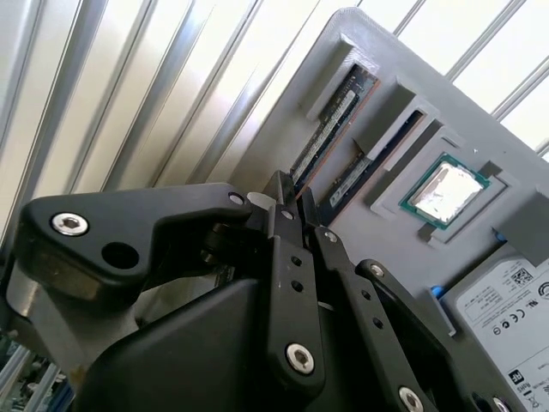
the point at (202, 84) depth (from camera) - 17.1 centimeters
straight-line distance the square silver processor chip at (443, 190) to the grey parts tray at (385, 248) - 5.5 centimeters
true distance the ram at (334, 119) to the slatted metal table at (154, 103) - 9.5 centimeters
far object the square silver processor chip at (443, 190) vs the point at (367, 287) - the square silver processor chip at (443, 190)
